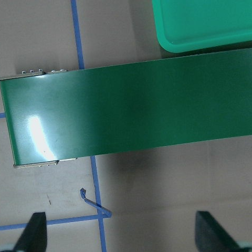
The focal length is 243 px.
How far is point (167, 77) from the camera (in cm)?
40.8
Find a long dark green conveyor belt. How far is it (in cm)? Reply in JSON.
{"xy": [144, 108], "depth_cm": 41.4}
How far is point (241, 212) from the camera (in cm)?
52.2
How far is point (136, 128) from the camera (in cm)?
41.9
